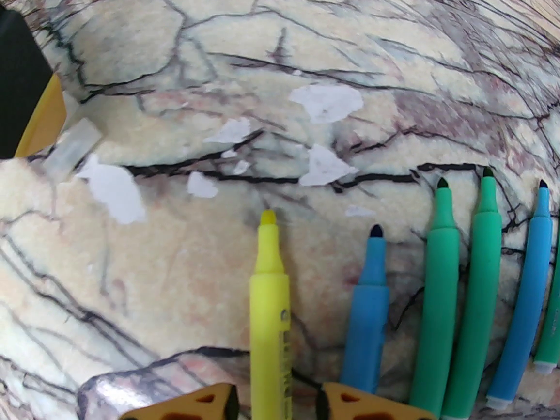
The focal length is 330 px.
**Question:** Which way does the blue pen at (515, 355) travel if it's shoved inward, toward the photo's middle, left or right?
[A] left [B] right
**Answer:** A

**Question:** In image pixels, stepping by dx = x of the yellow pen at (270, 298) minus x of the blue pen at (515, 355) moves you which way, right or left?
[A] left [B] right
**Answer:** A

